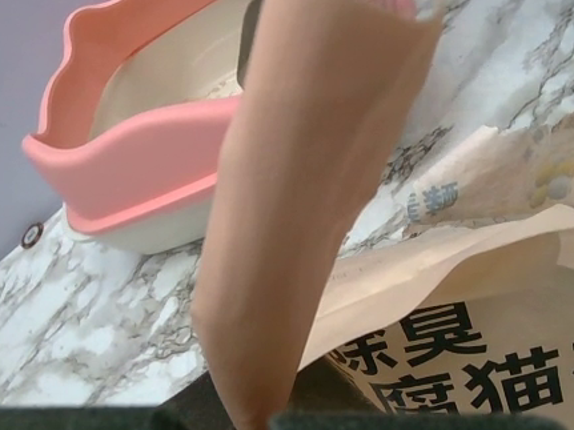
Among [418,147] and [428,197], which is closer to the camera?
[428,197]

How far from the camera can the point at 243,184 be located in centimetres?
6.5

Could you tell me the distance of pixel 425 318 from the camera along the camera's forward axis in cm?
13.5

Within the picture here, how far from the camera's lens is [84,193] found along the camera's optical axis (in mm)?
447

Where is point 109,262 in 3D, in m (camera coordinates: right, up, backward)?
(-0.199, -0.054, -0.590)

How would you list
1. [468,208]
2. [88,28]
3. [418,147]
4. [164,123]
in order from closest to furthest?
[468,208] < [164,123] < [418,147] < [88,28]

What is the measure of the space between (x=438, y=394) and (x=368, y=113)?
4.29 inches

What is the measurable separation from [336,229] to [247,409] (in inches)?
1.16

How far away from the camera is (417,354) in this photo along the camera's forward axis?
0.139 m

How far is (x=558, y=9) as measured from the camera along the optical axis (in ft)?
1.426

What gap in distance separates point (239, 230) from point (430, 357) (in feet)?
0.309

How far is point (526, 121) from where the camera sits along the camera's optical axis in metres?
0.392

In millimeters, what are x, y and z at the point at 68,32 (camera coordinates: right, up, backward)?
(-227, 189, -563)

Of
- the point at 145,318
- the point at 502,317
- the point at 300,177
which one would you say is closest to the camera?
the point at 300,177

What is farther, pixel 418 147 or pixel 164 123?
pixel 418 147

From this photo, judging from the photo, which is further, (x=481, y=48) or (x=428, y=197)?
(x=481, y=48)

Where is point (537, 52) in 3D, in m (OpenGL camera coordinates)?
(0.203, 0.131, -0.423)

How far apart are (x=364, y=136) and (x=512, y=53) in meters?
0.428

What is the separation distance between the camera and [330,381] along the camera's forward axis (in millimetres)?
89

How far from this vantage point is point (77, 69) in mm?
580

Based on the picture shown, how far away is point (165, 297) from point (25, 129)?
312 mm

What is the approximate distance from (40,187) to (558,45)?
0.625m

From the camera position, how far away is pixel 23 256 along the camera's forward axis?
2.325 ft
